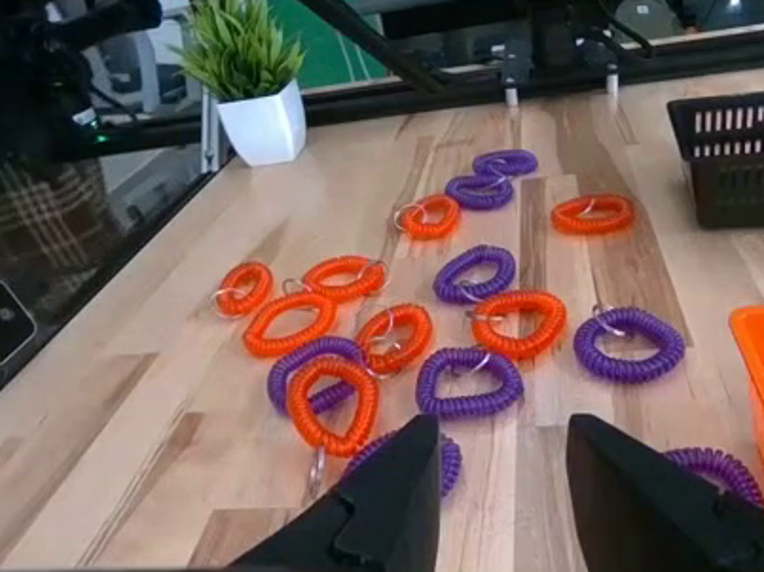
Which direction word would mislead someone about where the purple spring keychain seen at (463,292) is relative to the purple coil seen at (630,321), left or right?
right

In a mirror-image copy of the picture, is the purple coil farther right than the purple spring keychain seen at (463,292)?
no

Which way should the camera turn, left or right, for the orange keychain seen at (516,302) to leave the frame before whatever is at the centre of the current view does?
left

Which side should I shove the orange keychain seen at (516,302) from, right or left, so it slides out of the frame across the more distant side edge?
right

